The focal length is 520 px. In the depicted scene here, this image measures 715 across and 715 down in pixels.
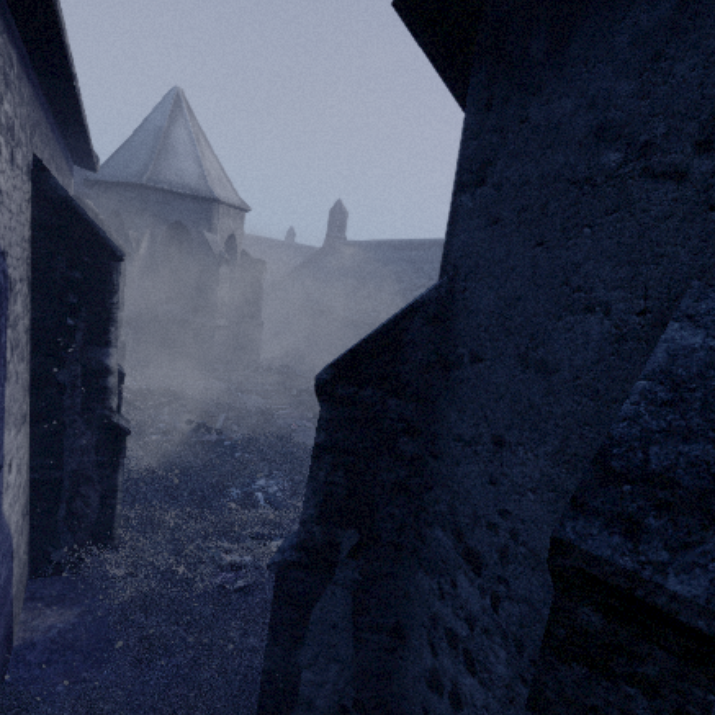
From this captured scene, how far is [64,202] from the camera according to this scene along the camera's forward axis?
7542 millimetres

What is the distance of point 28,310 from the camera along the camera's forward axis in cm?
736

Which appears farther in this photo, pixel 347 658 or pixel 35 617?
pixel 35 617

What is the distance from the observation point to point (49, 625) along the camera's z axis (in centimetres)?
708

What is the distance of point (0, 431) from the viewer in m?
5.57

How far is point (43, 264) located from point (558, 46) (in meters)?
6.78

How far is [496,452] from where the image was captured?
3.85 metres

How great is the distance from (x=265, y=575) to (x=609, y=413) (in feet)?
22.8

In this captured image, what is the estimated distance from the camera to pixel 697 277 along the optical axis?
2.53m

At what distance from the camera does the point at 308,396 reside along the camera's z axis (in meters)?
20.7

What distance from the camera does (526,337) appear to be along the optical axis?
3.67 meters

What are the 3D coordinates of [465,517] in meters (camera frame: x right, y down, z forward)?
(0.90, 1.33, 4.13)

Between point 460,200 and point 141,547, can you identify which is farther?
point 141,547

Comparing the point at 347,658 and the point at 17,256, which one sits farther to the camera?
the point at 17,256

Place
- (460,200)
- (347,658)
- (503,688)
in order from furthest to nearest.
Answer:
1. (347,658)
2. (460,200)
3. (503,688)

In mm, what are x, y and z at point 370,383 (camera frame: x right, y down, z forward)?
(142, 252, 4659)

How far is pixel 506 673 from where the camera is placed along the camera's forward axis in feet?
11.6

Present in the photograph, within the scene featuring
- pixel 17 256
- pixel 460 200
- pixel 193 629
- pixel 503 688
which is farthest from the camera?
pixel 193 629

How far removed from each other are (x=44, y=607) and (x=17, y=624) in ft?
1.55

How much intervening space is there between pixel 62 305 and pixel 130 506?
427 centimetres

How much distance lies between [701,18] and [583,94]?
778 mm

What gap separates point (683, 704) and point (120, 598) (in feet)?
26.3

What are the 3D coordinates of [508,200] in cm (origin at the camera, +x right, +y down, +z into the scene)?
(117, -118, 399)
